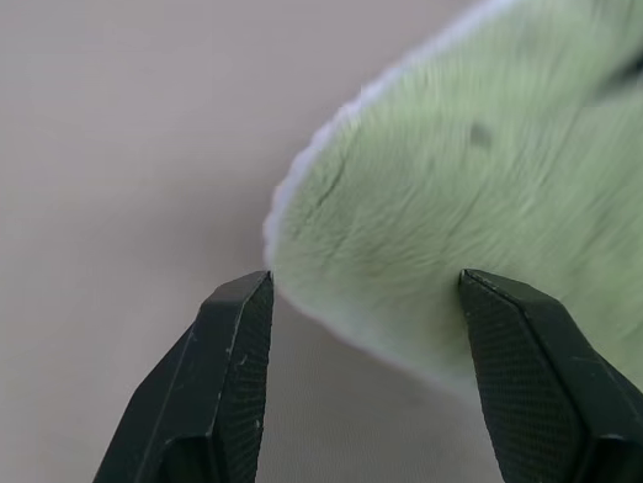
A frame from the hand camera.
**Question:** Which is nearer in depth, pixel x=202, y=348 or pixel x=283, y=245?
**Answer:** pixel x=202, y=348

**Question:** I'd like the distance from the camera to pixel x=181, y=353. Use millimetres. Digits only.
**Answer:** 70

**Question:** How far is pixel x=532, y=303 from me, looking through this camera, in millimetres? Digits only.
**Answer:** 77

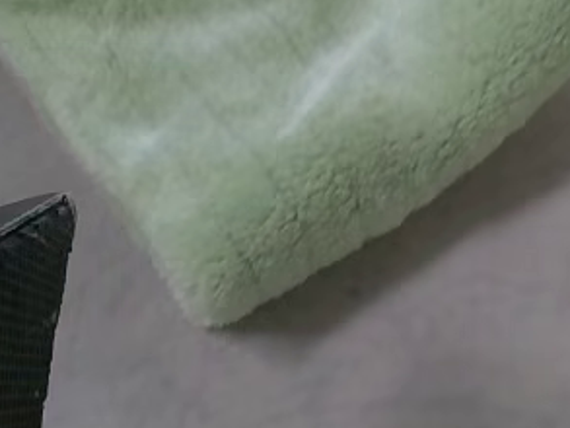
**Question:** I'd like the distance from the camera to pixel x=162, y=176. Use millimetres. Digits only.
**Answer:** 152

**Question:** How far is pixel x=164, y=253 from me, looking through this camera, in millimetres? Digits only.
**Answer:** 146

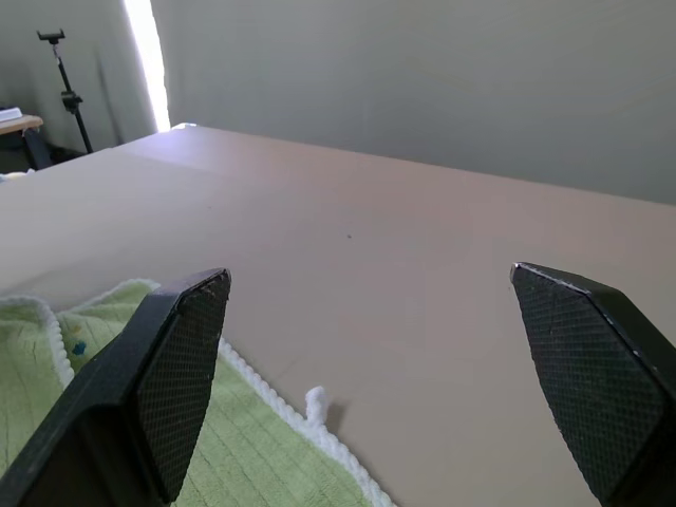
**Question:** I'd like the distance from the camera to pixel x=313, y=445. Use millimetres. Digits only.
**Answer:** 232

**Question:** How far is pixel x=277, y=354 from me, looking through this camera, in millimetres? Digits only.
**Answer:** 307

